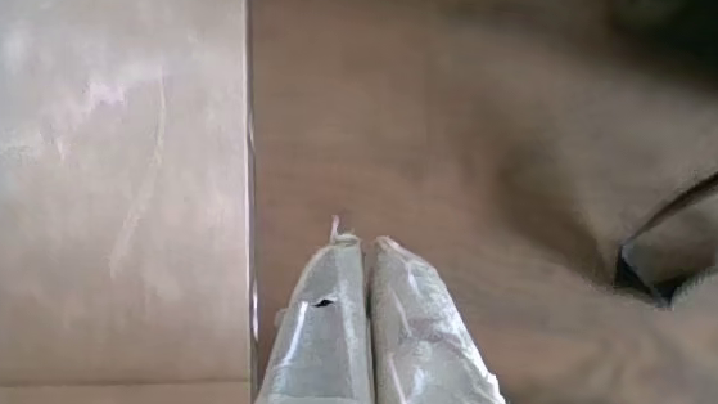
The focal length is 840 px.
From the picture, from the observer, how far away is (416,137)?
63.5 centimetres

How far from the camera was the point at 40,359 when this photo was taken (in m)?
0.583

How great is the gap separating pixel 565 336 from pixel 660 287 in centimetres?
7.8

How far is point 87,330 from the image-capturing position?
1.934 ft

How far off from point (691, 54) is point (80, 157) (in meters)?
0.459

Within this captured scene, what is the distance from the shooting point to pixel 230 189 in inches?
24.40

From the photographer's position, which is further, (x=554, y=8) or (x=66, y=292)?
(x=554, y=8)

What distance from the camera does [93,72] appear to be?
2.072 feet

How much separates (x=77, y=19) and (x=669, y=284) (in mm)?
485

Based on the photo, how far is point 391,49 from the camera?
25.45 inches

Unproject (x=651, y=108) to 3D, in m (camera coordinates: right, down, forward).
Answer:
(0.213, -0.066, 0.644)

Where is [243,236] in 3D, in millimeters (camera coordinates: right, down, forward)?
(-87, 26, 613)

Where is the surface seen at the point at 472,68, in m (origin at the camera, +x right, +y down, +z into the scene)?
(0.082, -0.097, 0.646)

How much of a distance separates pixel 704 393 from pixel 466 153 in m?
0.244

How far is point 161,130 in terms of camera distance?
625mm

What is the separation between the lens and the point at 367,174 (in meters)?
0.628

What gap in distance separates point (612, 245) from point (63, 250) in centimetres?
40.5

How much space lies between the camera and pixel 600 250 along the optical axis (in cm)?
62.4

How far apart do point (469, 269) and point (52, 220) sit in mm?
312
